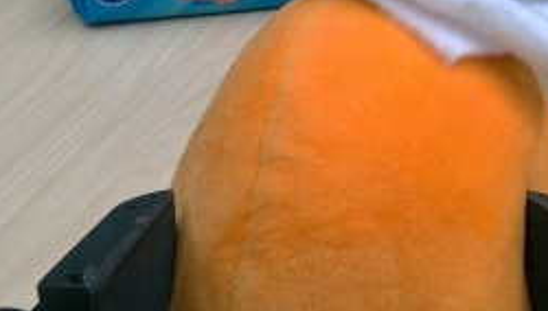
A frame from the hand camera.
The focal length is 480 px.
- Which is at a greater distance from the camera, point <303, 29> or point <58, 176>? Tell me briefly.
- Point <58, 176> is the farther one.
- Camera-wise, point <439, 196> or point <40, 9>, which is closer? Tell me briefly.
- That's point <439, 196>.
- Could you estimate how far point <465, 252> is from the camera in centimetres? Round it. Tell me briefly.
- The depth is 8 cm.
